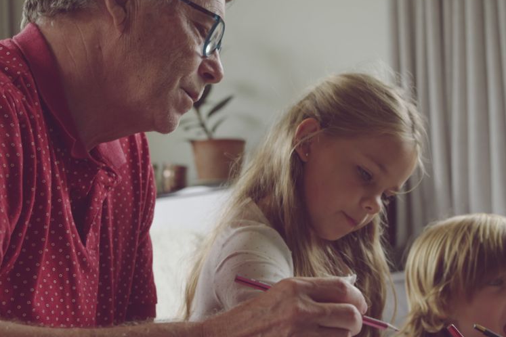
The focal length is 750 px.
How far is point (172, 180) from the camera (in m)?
4.145
